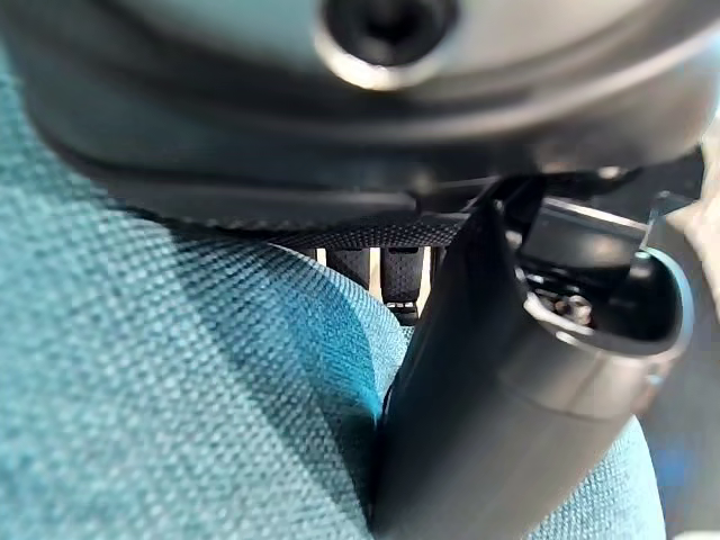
[request] What's the range from the camera to the surface at (575, 191) in centimeters? Number only.
[reply] 6.4
[request] How do the surface at (306, 332) and the surface at (108, 41) compare, which is closer to the camera?
[reply] surface at (108, 41)
[request] Depth to the surface at (223, 483), please. Report lengths in centimeters. Number only.
[reply] 6.1
